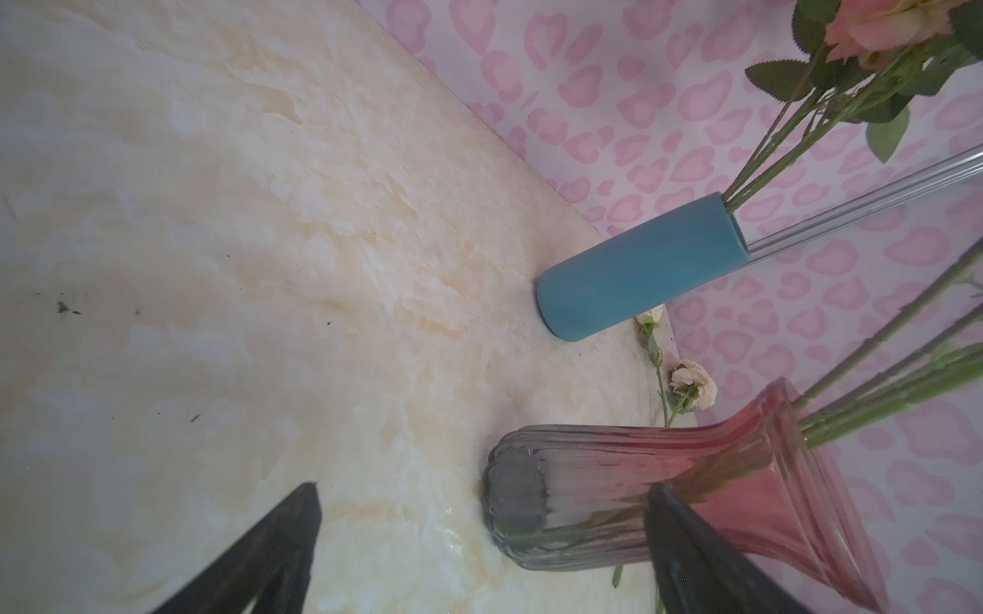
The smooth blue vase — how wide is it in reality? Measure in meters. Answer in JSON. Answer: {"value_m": 0.083}
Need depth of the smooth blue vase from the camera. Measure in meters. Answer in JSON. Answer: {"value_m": 0.332}
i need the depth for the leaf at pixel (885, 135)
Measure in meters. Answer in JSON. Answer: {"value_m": 0.336}
